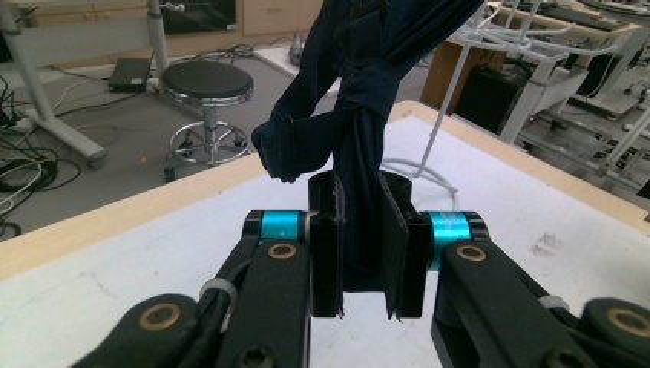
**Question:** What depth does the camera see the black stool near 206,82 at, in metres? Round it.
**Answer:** 1.15 m

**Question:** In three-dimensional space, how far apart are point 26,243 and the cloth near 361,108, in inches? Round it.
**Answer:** 15 in

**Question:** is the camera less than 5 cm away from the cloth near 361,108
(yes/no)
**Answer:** No

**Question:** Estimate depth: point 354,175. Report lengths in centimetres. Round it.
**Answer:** 9 cm

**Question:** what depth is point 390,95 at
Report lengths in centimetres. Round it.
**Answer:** 9 cm

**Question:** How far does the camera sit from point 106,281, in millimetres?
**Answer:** 280 mm

